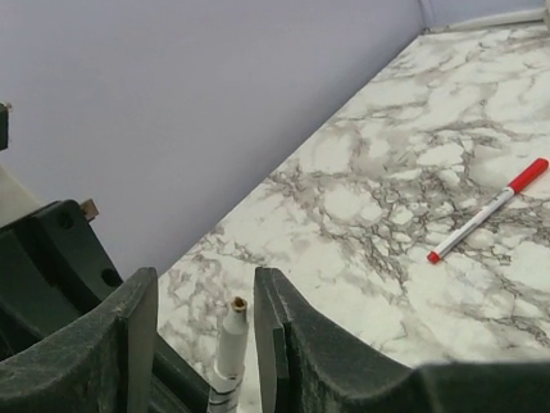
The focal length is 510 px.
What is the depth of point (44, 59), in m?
0.65
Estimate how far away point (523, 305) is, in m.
0.38
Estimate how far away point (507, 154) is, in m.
0.51
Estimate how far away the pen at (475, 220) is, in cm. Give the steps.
Physical span: about 14.3 cm
Edges: (429, 260), (546, 160)
Apparent span = sqrt((546 - 429)^2 + (260 - 160)^2) = 154 px
Depth = focal length * physical span / apparent span = 510 * 14.3 / 154 = 47.4 cm
